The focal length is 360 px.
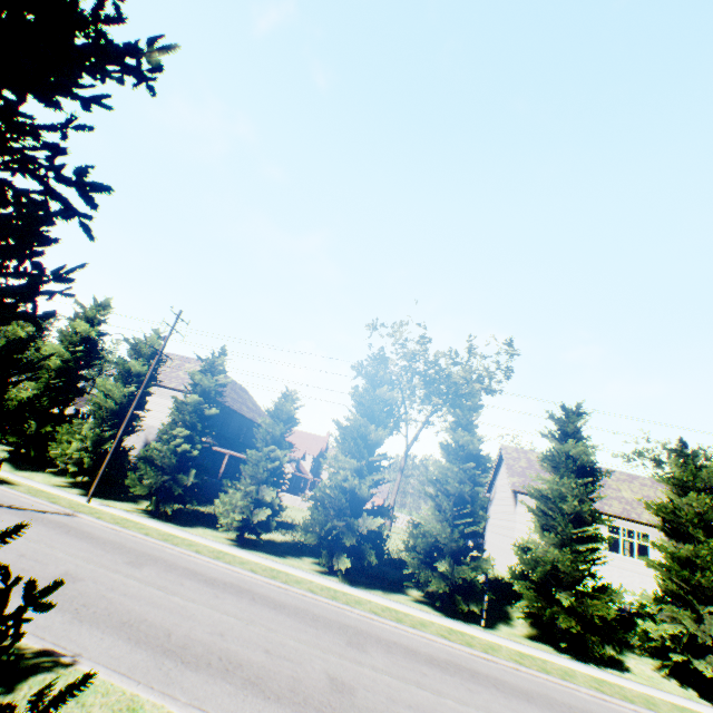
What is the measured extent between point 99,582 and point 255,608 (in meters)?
4.60

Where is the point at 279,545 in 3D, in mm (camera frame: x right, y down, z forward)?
(-4748, 11579, 21859)

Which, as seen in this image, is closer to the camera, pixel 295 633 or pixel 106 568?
pixel 295 633

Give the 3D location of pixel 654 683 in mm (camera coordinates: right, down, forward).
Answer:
(12448, 13657, 14891)

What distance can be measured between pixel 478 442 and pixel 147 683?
1619cm

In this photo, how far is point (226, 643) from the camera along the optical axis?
881cm

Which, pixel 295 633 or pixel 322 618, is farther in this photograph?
pixel 322 618

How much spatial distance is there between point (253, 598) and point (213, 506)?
605 inches

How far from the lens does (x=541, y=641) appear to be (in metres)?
16.9

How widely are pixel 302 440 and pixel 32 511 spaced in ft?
180

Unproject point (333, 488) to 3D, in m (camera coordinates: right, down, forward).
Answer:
(-1.22, 7.05, 19.05)

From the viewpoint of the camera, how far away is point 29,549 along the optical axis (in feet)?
36.6

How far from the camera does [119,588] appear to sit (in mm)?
10172

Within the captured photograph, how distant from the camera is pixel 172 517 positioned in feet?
70.1

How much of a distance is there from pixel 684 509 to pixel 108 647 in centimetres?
2363

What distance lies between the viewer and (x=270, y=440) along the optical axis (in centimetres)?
2144

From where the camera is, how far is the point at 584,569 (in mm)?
16438

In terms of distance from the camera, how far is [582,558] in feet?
54.6

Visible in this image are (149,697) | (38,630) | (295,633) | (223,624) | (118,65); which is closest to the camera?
(118,65)

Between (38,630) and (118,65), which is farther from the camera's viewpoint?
(38,630)

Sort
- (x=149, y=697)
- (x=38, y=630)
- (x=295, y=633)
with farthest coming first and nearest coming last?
1. (x=295, y=633)
2. (x=38, y=630)
3. (x=149, y=697)

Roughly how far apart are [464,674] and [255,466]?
44.1ft

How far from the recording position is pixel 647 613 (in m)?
17.3
